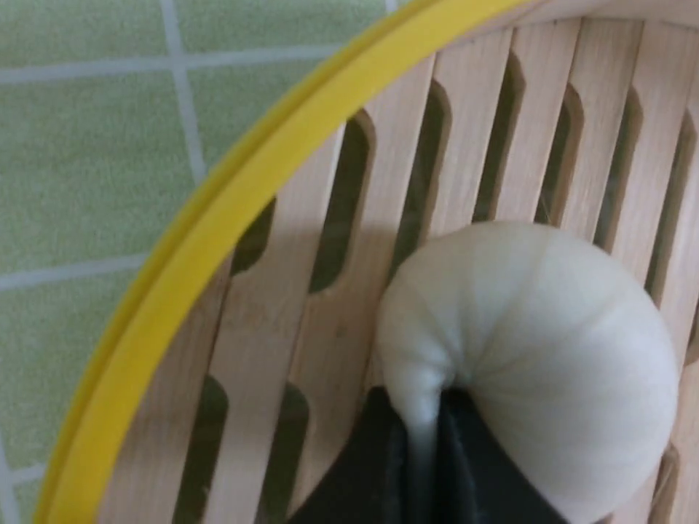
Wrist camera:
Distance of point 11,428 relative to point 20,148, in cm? The distance is about 5 centimetres.
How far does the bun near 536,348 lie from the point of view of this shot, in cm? It's roughly 10 centimetres from the lens.
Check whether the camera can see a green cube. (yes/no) no
